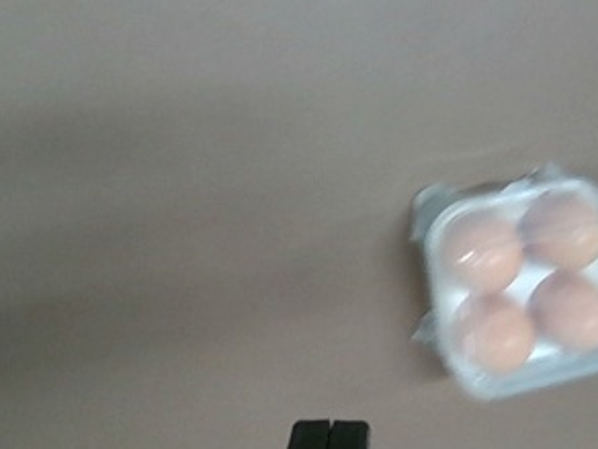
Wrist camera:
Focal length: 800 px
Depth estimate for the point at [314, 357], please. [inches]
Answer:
Approximately 17.6 in.
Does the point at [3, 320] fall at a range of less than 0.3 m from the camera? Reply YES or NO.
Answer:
NO
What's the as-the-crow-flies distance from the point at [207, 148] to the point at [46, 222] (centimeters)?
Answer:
It comes to 8.7 cm.
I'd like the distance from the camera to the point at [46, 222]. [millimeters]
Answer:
Looks like 408 mm.
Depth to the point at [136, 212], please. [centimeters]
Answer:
Around 41.3 cm.
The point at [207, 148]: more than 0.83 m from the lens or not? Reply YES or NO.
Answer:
NO
